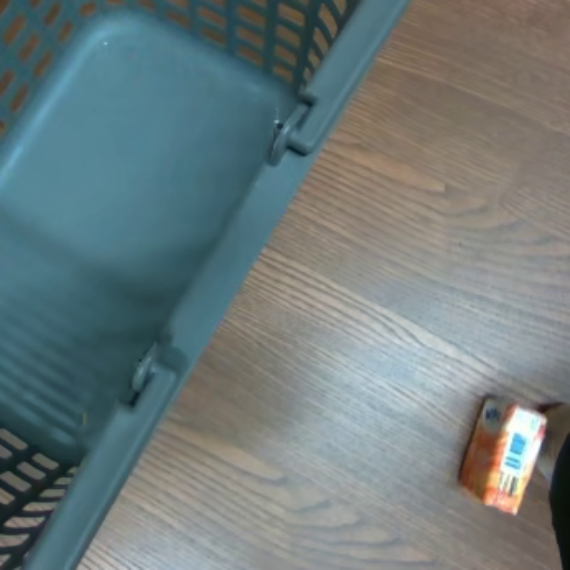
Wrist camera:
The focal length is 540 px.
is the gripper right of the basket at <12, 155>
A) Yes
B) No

A) Yes

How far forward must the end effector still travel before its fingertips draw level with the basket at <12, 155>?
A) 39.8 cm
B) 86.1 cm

A) 39.8 cm

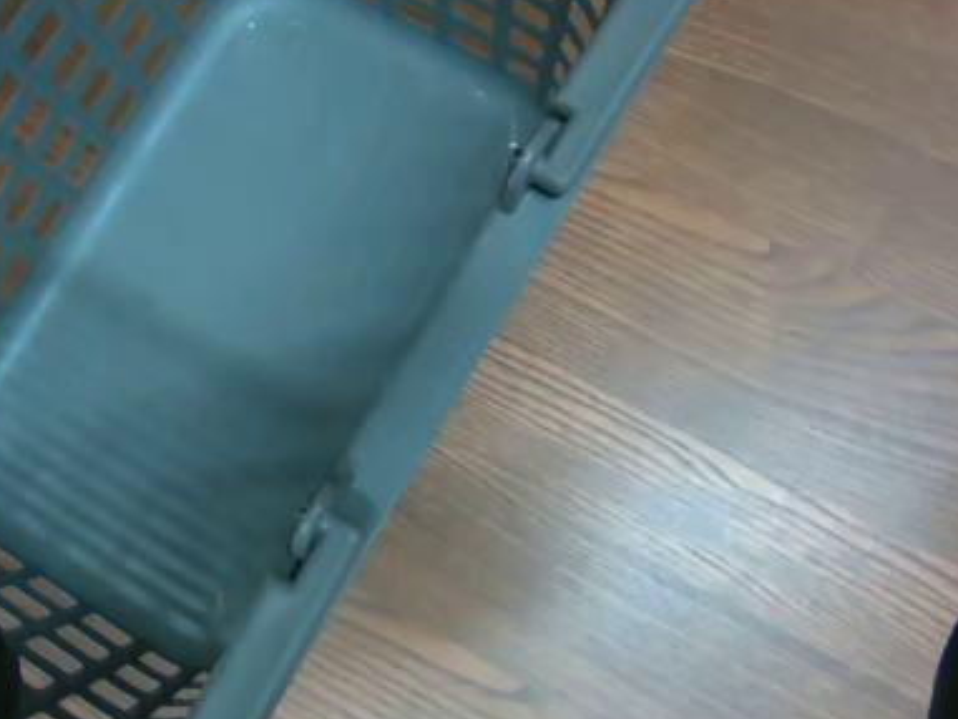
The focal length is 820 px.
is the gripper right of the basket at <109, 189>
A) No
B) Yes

B) Yes

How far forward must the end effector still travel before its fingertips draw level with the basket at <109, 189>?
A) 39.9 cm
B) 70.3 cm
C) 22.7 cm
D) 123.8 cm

A) 39.9 cm

